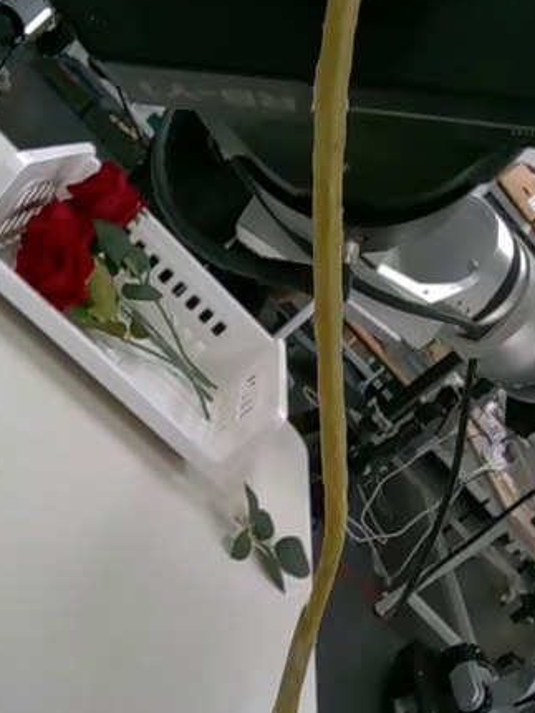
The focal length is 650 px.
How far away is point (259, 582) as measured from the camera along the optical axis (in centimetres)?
64.8

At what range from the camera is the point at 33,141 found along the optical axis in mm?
3437

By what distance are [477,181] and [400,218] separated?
0.076 ft

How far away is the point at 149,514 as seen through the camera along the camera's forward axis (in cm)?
58.3

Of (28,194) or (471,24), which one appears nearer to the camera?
(471,24)

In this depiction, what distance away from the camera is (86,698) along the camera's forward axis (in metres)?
0.386

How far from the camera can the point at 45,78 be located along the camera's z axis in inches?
179.55

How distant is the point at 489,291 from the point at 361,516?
10.365 feet

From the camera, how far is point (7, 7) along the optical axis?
5.819ft

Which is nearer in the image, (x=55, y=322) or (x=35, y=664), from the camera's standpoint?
(x=35, y=664)

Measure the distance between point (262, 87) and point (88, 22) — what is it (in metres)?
0.032

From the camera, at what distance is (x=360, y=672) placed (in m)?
2.278

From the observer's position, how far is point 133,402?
2.128ft

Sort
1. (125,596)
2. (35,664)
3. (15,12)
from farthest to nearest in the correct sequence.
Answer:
(15,12) > (125,596) > (35,664)

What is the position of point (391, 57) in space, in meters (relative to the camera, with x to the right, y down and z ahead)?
(0.020, -0.049, 0.111)

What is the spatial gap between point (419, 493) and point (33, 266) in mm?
4042

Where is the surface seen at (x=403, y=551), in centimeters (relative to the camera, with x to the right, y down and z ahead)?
(73.3, 105.7, 345.8)
